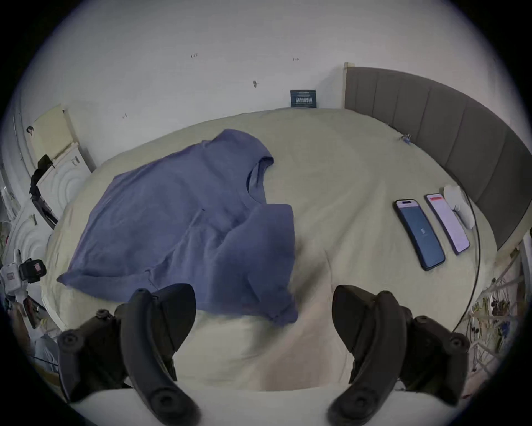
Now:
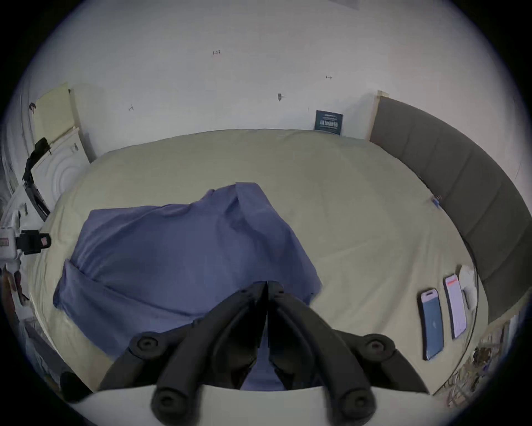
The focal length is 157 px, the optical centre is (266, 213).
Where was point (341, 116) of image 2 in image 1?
[314, 91]
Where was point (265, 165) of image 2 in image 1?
hidden
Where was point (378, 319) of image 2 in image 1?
[348, 215]
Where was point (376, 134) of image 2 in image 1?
[349, 101]
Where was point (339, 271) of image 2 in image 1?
[303, 182]
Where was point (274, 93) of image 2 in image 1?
[250, 81]
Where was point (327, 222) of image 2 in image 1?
[292, 156]
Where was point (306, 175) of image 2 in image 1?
[278, 133]
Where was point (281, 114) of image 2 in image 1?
[258, 99]
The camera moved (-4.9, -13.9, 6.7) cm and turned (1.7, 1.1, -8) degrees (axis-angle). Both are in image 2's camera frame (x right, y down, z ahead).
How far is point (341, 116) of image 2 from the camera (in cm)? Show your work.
Match in image 1: (314, 91)
Lens distortion: too large to triangulate
Depth ≈ 77.3 cm
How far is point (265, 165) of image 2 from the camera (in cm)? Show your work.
Match in image 1: hidden, so can't triangulate
Depth ≈ 46.8 cm
